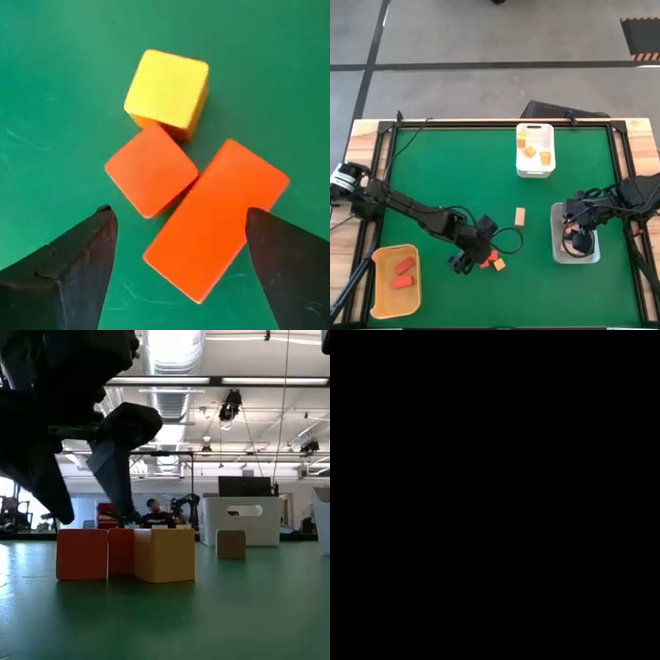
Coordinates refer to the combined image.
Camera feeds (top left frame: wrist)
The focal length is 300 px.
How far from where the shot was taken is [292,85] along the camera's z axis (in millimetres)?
146

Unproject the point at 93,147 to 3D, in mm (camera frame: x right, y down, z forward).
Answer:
(-37, -9, 153)

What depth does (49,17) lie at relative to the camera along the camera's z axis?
0.535 ft

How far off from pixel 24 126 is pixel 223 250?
4.75 inches

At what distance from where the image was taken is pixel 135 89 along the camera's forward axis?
12.2 centimetres

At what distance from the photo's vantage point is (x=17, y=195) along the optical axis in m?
0.154

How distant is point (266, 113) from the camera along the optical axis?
0.146 metres

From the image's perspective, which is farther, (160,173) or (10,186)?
(10,186)

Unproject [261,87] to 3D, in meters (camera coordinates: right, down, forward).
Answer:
(0.047, -0.038, 0.147)

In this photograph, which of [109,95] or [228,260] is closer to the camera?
[228,260]

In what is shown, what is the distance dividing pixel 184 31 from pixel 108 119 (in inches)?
2.37

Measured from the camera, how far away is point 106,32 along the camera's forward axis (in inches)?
6.24

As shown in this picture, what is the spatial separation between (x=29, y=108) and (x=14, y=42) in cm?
4.0

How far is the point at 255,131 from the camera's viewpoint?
0.478ft

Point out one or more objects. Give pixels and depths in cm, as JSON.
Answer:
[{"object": "red cube", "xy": [150, 170], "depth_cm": 11.8}, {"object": "yellow cube", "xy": [167, 88], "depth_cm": 12.0}, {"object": "long red bar", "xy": [215, 220], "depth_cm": 11.4}]

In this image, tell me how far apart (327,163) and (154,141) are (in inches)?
3.29

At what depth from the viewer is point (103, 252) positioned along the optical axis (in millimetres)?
87
